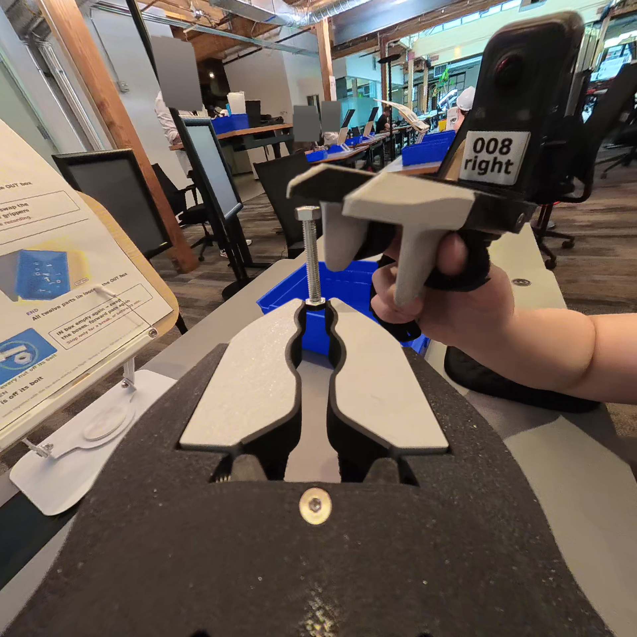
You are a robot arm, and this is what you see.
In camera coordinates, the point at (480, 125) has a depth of 17.5cm.
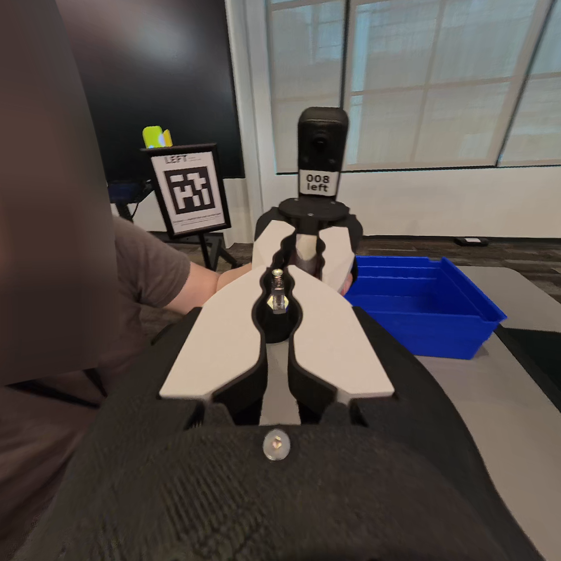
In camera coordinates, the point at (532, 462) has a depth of 27.6cm.
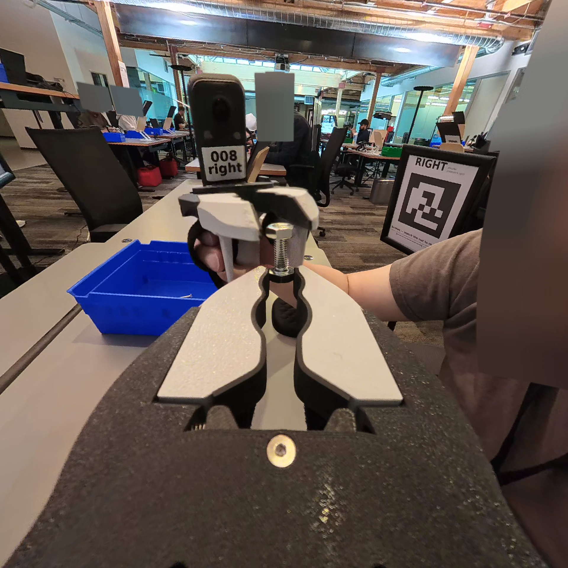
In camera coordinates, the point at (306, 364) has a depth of 7.3cm.
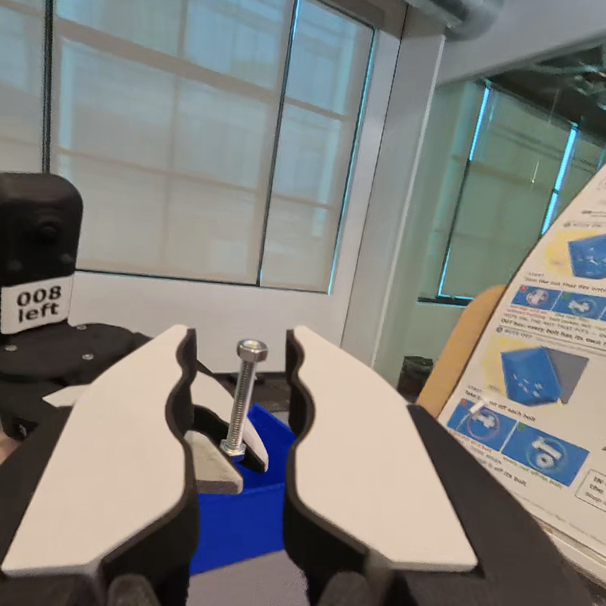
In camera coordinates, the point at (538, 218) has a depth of 540.4cm.
